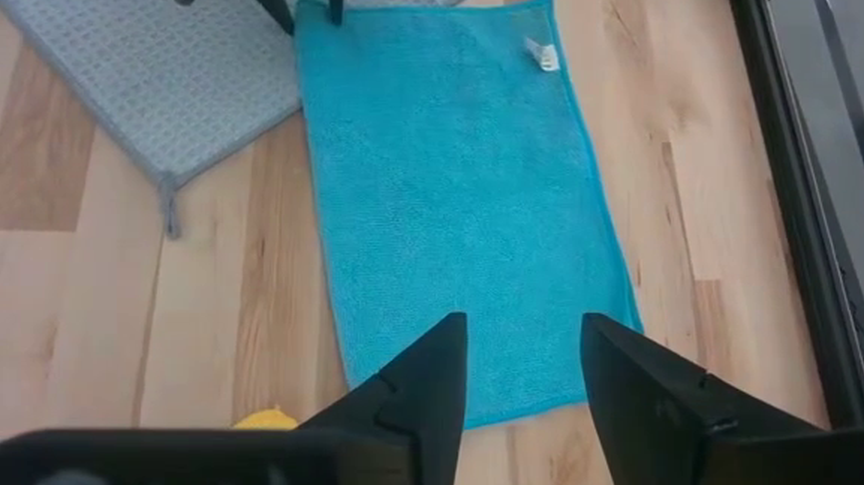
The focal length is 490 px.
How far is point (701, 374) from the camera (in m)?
0.074
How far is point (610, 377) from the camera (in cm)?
8.7
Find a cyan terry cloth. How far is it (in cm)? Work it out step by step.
Position in the image: (467, 226)
Endpoints: (424, 8), (507, 419)
Span in the image = sqrt((507 - 424)**2 + (419 - 8)**2) = 419 px
True span ~ 29.6 cm
Distance = focal length * true span / span in the image = 490 * 29.6 / 419 = 34.6 cm
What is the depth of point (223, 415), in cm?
25.9
